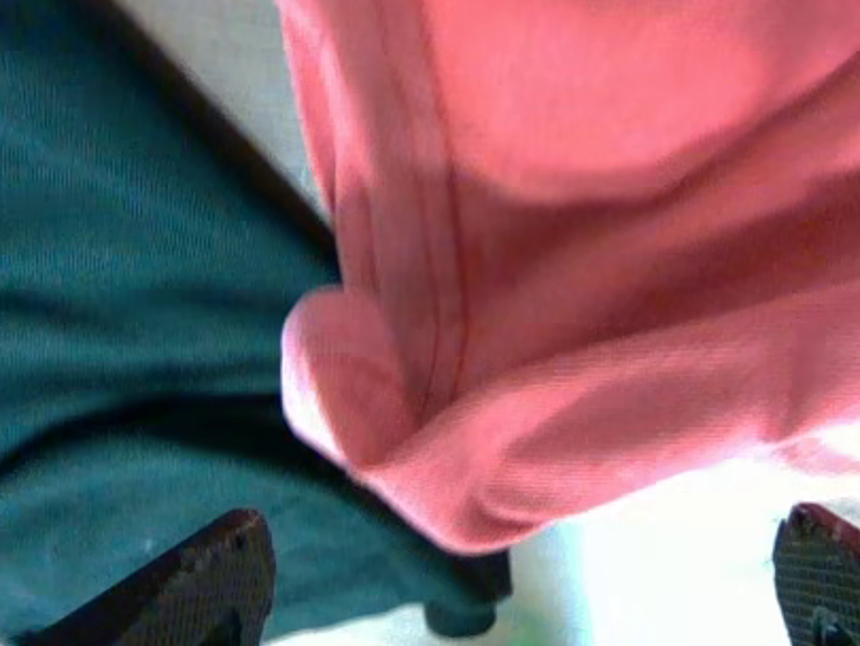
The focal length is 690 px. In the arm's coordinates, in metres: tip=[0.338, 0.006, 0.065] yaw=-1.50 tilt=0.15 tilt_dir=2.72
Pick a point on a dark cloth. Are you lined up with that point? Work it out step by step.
Dark cloth: at (79, 273)
Going straight down, the gripper lands at: (545, 280)
Offset right in the image: about -0.113 m
Offset up in the image: about -0.007 m
Image right, in the arm's axes = (cos(yaw), sin(yaw)) = (cos(-1.50), sin(-1.50)) = (0.071, -0.997)
Image up, in the arm's axes = (-sin(yaw), cos(yaw)) = (0.997, 0.071)
Move = offset right * image right + offset up * image up = -0.113 * (0.071, -0.997) + (-0.007) * (0.997, 0.071) = (-0.015, 0.112) m
Target = tip + move = (0.338, 0.006) + (-0.015, 0.112) = (0.323, 0.118) m
Length of the move = sqrt((-0.015)^2 + 0.112^2) = 0.113 m
Lined up (within 0.02 m)? 0.113 >= 0.02, so no
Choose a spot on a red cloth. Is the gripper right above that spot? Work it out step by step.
Red cloth: at (759, 166)
Going straight down, the gripper lands at: (545, 280)
Offset right in the image: about 0.042 m
Offset up in the image: about 0.027 m
Image right, in the arm's axes = (cos(yaw), sin(yaw)) = (cos(-1.50), sin(-1.50)) = (0.071, -0.997)
Image up, in the arm's axes = (-sin(yaw), cos(yaw)) = (0.997, 0.071)
Move = offset right * image right + offset up * image up = 0.042 * (0.071, -0.997) + 0.027 * (0.997, 0.071) = (0.030, -0.040) m
Target = tip + move = (0.338, 0.006) + (0.030, -0.040) = (0.368, -0.034) m
Length of the move = sqrt(0.030^2 + (-0.040)^2) = 0.050 m
Lined up (within 0.02 m)? 0.050 >= 0.02, so no
